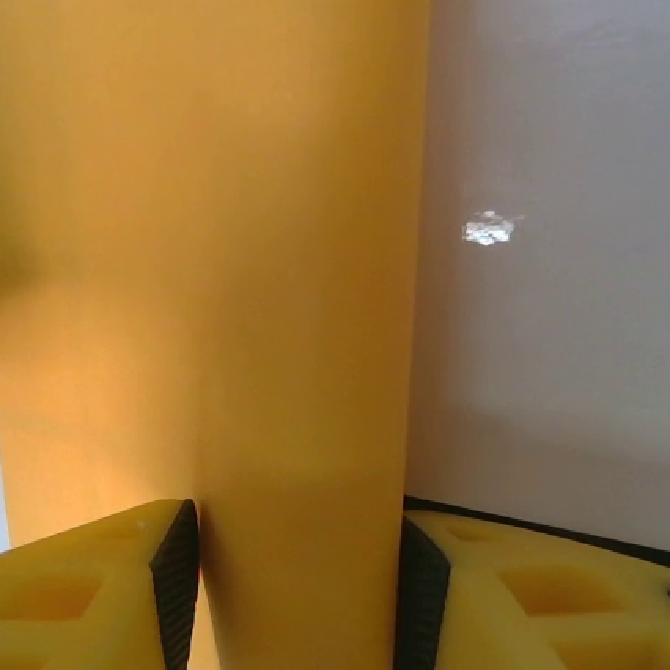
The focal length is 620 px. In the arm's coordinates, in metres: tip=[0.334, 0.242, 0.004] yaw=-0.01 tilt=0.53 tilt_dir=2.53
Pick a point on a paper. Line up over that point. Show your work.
Paper: pixel (194, 230)
Going straight down, the gripper lands at: (299, 528)
Offset right in the picture ≈ -0.009 m
Offset up in the picture ≈ 0.045 m
Picture right, in the arm's axes = (cos(yaw), sin(yaw)) = (cos(-0.01), sin(-0.01)) = (1.000, -0.010)
Picture up, in the arm's axes = (-sin(yaw), cos(yaw)) = (0.010, 1.000)
Move = offset right × picture right + offset up × picture up = -0.009 × (1.000, -0.010) + 0.045 × (0.010, 1.000) = (-0.009, 0.045) m
Target = tip + move = (0.334, 0.242) + (-0.009, 0.045) = (0.325, 0.287) m
Length of the move = √((-0.009)² + 0.045²) = 0.046 m
Lined up before the move (within 0.02 m)? 0.046 ≥ 0.02, so no
